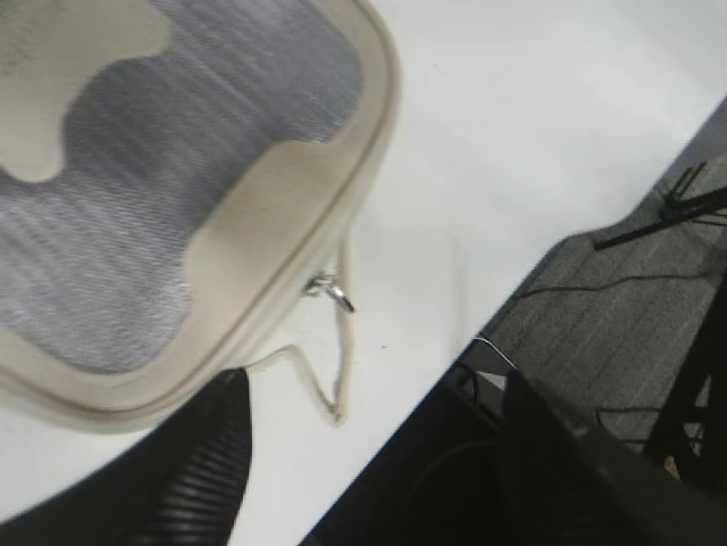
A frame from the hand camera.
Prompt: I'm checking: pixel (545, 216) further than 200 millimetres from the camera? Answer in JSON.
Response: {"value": true}

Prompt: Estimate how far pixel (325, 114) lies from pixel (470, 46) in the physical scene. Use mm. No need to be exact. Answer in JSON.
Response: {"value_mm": 201}

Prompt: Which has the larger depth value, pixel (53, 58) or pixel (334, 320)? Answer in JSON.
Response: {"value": "pixel (334, 320)"}

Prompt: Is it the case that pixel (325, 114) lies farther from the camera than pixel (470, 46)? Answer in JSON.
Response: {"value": false}

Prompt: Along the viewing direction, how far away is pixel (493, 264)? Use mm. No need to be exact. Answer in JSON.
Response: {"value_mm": 341}

